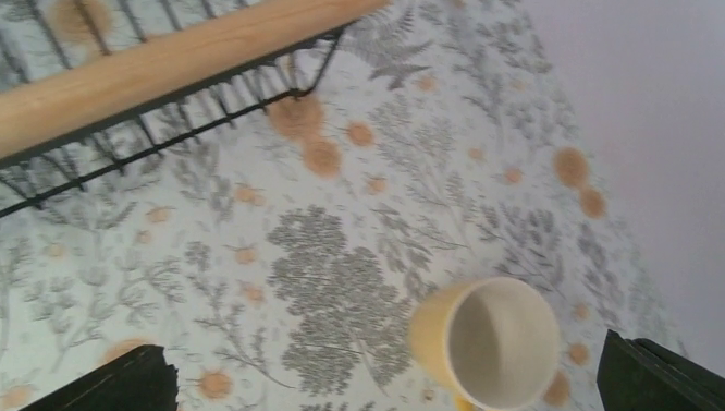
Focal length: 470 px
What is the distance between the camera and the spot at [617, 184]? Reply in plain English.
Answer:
About 44.1 centimetres.
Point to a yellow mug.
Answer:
[490, 346]
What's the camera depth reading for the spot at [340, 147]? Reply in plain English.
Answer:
The camera is 39.0 centimetres from the spot at [340, 147].
